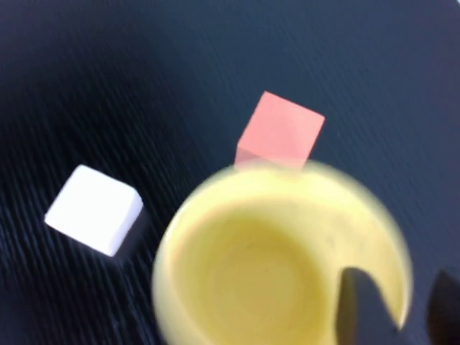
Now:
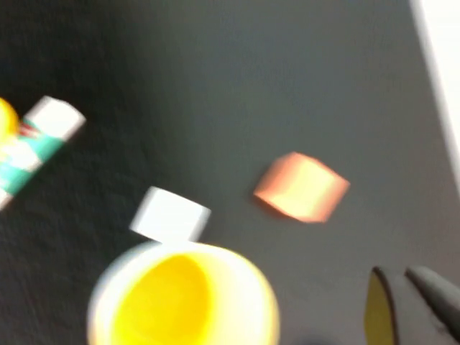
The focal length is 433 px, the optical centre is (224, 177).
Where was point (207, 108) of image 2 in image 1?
[194, 96]
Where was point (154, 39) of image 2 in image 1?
[120, 29]
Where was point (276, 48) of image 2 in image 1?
[278, 14]
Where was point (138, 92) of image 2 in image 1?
[103, 90]
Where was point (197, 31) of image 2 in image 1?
[172, 12]
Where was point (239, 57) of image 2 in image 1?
[230, 32]
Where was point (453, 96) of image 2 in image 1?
out of view
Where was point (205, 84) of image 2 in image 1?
[189, 68]
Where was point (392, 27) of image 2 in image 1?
out of view
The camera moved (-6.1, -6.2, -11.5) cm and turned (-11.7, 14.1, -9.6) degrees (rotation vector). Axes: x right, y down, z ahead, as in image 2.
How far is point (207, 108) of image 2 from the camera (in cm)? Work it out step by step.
In image 1: (194, 96)
Lens distortion: small
Without the rotation = (194, 96) rotated by (11.7, -14.1, 9.6) degrees = (101, -21)
Shift in y = -21 - 108 = -129 px
Pixels from centre = -21 - 177 = -198 px
Depth = (focal length × move down - pixels from centre × move ahead) / shift = (433 × (-6.2) - (-198) × (-11.5)) / (-129) = (-2684.6 - 2277) / (-129) = -4961.6 / (-129) = 38.5 cm
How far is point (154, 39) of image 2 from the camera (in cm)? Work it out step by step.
In image 1: (120, 29)
Lens distortion: small
Without the rotation = (120, 29) rotated by (11.7, -14.1, 9.6) degrees = (20, -129)
Shift in y = -129 - 39 = -168 px
Pixels from centre = -129 - 177 = -306 px
Depth = (focal length × move down - pixels from centre × move ahead) / shift = (433 × (-6.2) - (-306) × (-11.5)) / (-168) = (-2684.6 - 3519) / (-168) = -6203.6 / (-168) = 36.9 cm
